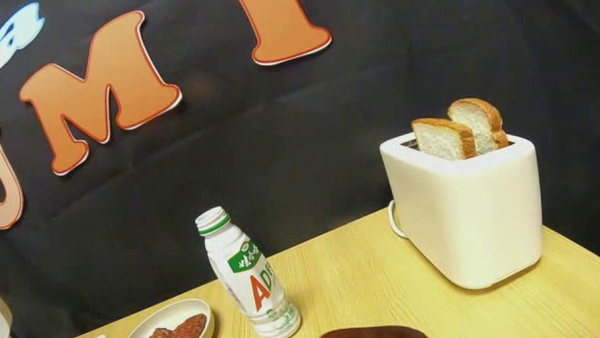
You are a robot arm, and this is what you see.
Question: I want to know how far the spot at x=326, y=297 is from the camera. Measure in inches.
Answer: Around 16.4 in.

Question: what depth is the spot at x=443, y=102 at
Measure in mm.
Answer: Around 673 mm.

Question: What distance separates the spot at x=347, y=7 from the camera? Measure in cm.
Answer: Around 62.0 cm.

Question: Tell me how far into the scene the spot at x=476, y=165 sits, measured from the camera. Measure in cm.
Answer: Around 26.0 cm.

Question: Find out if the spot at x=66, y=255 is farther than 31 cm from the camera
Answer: Yes.

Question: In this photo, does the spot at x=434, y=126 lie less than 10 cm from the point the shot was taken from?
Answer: No.

